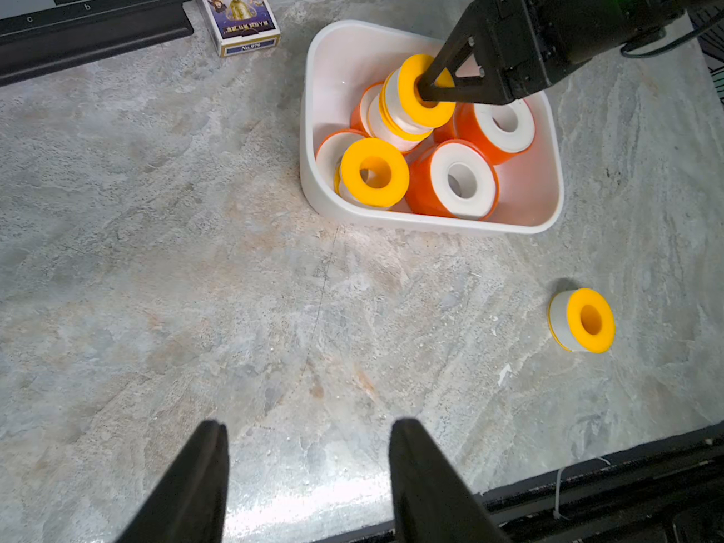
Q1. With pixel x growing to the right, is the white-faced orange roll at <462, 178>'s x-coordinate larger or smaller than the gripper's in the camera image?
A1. Larger.

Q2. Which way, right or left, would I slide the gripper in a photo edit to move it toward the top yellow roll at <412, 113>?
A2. Right.

